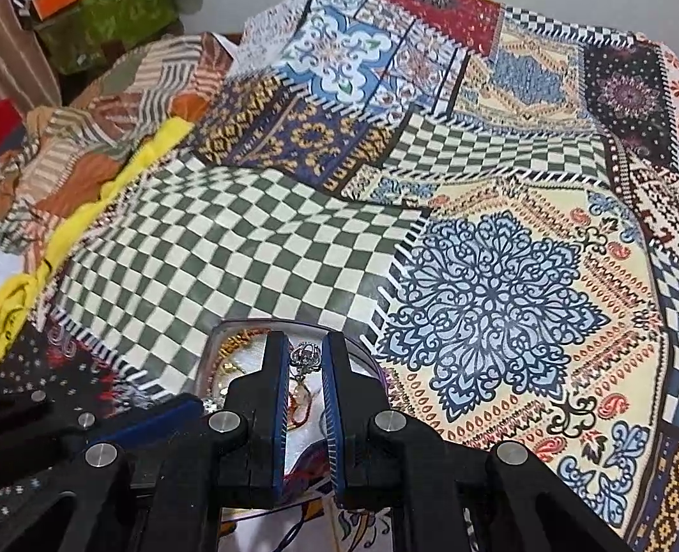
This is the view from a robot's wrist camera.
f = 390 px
Please tell me the depth of the silver ornament located at column 306, row 357 as seen from the camera. Give it in inches. Leave out the unit.
7.9

Between pixel column 472, row 223 and pixel column 61, row 25, which is nearer the lens?
pixel column 472, row 223

camera distance: pixel column 470, row 268 less than pixel column 328, row 137? Reply YES or NO.
YES.

How far does pixel column 93, row 8 lie from the point of view of this shot? Give it in inches. Leave out the unit.
35.7

Which is closest to the camera between pixel column 473, row 393 and pixel column 213, row 89?
pixel column 473, row 393

